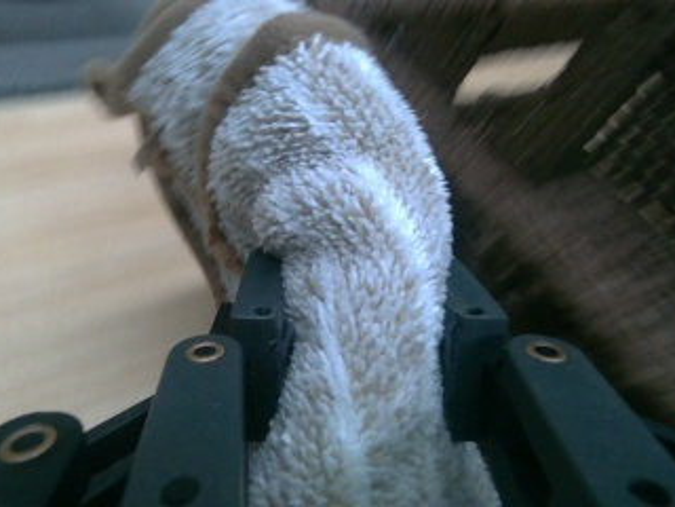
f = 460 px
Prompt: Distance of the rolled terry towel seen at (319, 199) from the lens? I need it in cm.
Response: 8.3 centimeters

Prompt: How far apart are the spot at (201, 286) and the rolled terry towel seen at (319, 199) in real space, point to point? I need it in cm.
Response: 13.2 centimeters

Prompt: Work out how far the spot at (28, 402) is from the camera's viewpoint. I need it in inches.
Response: 6.0 inches

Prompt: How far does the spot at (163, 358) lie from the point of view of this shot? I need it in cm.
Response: 17.6 centimeters

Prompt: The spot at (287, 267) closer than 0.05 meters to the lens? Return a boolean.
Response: false

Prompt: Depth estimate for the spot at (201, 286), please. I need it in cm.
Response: 20.0 centimeters

